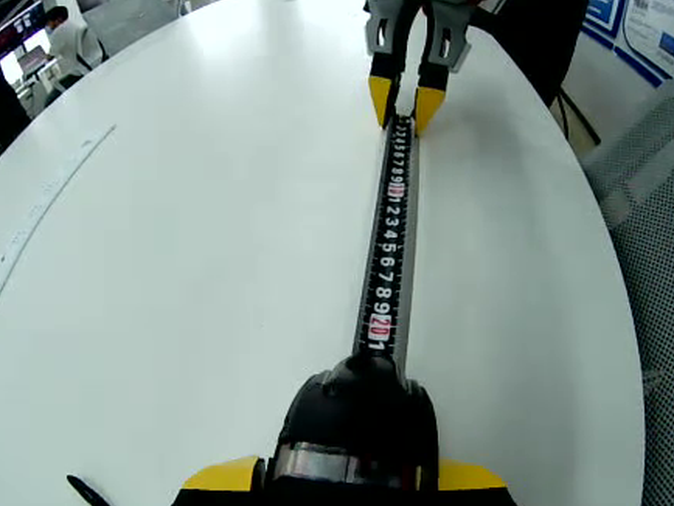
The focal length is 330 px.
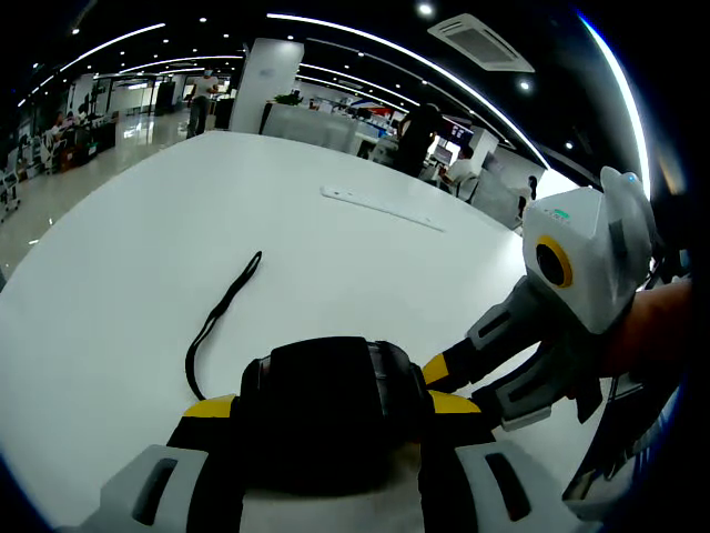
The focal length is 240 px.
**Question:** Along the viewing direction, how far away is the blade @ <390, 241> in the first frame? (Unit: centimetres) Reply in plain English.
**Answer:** The blade @ <390, 241> in the first frame is at a depth of 20.4 cm.

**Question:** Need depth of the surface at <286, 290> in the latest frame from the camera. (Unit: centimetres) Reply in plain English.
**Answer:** The picture puts the surface at <286, 290> in the latest frame at a depth of 21.1 cm.

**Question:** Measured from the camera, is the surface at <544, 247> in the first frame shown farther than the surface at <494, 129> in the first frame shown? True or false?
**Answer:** False.

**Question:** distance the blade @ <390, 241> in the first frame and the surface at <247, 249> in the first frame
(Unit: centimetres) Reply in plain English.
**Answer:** Going straight from the blade @ <390, 241> in the first frame to the surface at <247, 249> in the first frame covers 9.3 cm.

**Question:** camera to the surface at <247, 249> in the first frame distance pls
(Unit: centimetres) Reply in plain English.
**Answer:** Relative to the camera, the surface at <247, 249> in the first frame sits at a depth of 21.2 cm.

